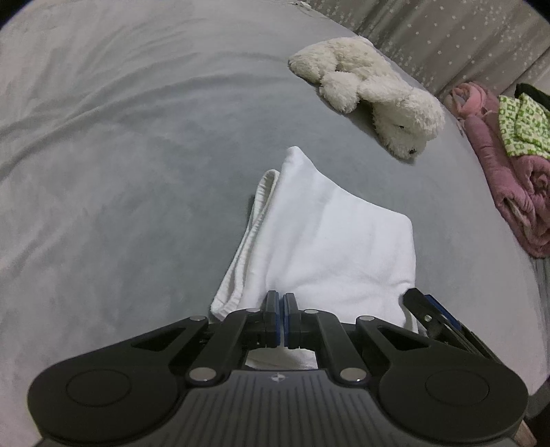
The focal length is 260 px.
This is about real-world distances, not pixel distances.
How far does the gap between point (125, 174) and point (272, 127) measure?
0.160 meters

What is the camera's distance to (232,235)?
0.596ft

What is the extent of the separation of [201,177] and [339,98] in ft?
0.840

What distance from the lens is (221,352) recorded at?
0.226 ft

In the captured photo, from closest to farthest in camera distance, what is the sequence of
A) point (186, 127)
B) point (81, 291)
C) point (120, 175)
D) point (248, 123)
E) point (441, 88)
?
point (81, 291) → point (120, 175) → point (186, 127) → point (248, 123) → point (441, 88)

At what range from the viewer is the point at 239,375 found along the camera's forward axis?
0.060 m

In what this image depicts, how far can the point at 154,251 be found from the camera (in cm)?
15.0

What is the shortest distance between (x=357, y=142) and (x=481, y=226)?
0.420m

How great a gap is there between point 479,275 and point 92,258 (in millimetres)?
536

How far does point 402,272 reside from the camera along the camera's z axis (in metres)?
0.216

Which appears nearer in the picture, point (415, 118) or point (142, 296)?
point (142, 296)

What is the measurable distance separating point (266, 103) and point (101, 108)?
7.31 inches

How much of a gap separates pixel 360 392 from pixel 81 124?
258mm

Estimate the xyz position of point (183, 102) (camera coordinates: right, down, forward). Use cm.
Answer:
(-9.3, -13.4, 21.7)

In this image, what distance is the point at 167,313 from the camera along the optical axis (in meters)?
0.139

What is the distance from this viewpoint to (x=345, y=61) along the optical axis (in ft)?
1.209

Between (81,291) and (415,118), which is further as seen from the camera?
(415,118)

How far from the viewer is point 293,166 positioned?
0.624ft

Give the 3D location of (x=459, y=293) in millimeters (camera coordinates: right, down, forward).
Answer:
(263, 82, 296)

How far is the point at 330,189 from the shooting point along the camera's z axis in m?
0.213

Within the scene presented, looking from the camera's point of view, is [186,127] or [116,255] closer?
[116,255]

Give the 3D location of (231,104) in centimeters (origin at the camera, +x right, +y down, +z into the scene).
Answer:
(-5.0, -14.3, 24.6)

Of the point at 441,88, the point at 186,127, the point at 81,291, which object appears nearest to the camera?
the point at 81,291
